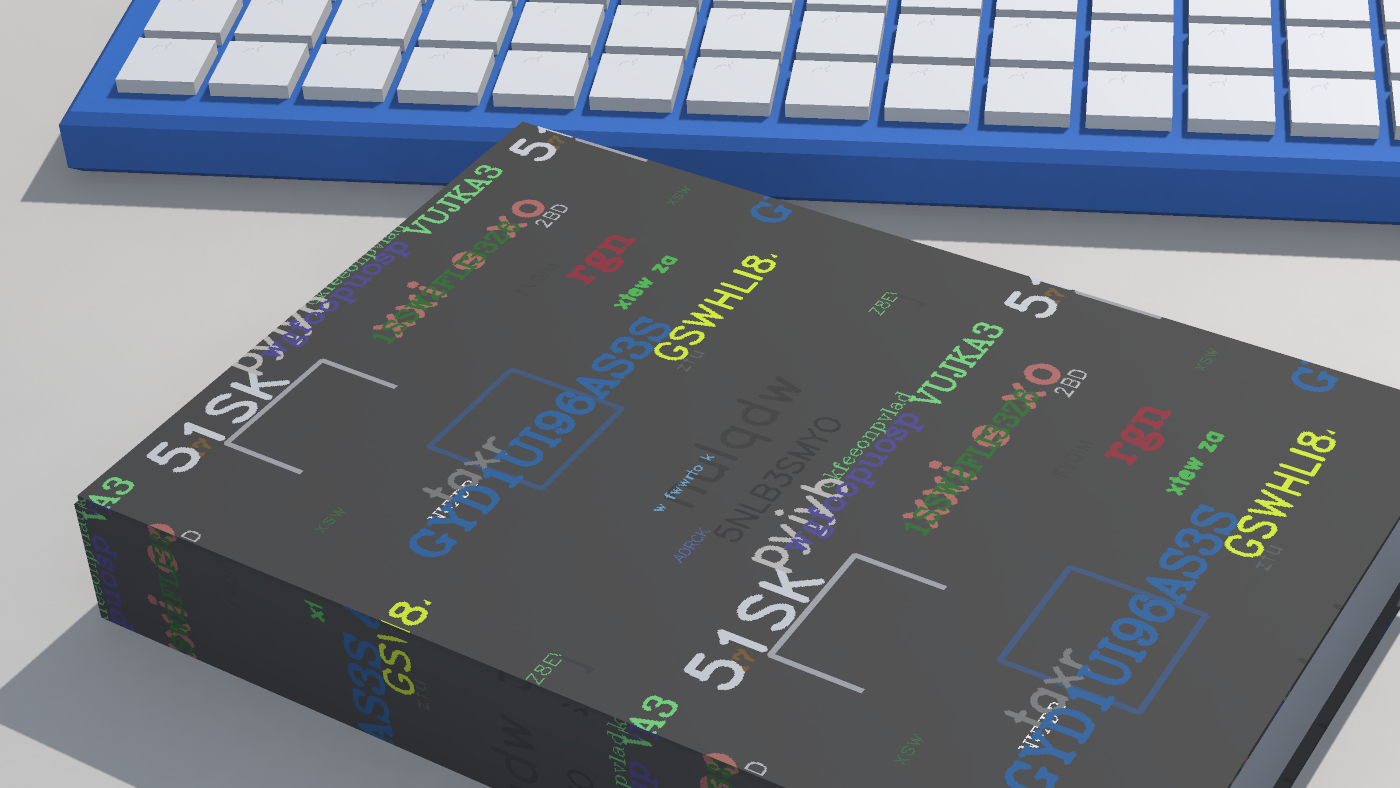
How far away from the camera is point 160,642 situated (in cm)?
44.5

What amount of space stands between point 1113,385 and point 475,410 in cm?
10.2

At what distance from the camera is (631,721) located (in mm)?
391

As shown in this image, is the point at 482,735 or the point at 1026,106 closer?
the point at 482,735

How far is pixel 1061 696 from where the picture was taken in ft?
1.282

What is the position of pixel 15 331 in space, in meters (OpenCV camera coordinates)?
(-0.126, -0.012, 0.513)

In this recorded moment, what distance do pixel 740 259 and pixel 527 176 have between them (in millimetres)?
47

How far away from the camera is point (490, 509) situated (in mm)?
428

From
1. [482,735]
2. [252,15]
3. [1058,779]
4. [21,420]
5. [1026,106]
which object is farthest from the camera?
[252,15]

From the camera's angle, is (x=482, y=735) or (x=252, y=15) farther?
(x=252, y=15)

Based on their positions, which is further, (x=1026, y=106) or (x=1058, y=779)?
(x=1026, y=106)

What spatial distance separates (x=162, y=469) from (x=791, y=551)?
0.333ft

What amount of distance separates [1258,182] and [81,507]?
0.224 metres

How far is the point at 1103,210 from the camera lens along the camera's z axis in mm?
526

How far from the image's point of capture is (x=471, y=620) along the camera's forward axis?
0.409m

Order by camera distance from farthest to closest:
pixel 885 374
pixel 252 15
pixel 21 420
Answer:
1. pixel 252 15
2. pixel 21 420
3. pixel 885 374

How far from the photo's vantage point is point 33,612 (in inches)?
17.79

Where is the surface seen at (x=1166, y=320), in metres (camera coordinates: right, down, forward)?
(0.077, -0.012, 0.459)

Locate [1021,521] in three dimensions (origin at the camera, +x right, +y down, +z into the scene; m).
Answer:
(0.049, 0.019, 0.421)

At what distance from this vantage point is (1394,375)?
48.5 centimetres

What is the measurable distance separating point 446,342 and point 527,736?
3.33 inches

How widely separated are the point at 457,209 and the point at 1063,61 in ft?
0.414

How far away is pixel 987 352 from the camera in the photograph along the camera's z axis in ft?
1.490
